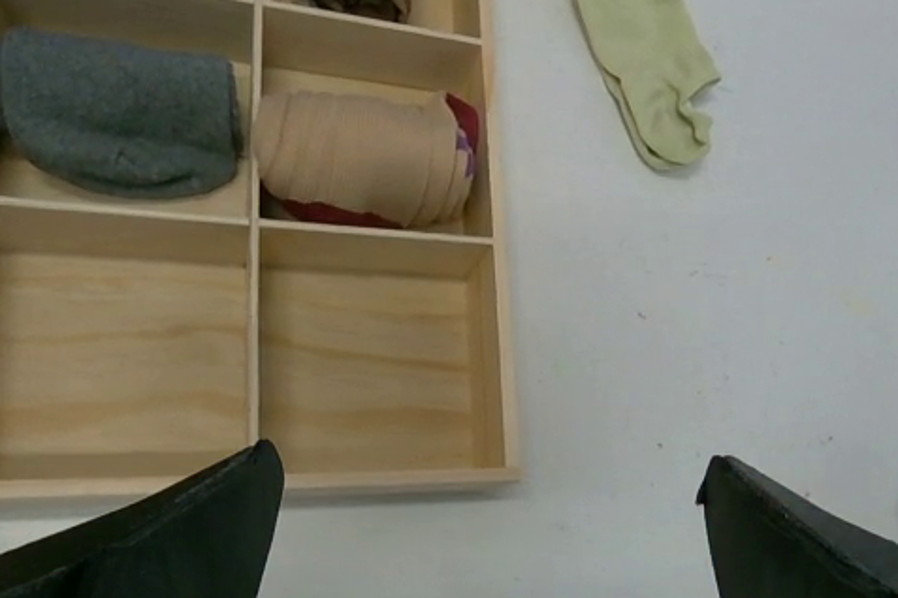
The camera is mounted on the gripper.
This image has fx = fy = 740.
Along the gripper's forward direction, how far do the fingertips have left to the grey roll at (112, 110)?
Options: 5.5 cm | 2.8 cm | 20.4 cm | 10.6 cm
20.4 cm
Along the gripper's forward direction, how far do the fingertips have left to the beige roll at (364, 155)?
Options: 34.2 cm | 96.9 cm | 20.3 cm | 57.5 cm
20.3 cm
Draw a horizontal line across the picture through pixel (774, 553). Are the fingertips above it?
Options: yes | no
yes
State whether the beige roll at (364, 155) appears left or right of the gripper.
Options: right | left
left
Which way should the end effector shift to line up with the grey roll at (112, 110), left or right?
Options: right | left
left
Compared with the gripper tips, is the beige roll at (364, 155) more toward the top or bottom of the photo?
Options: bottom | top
top
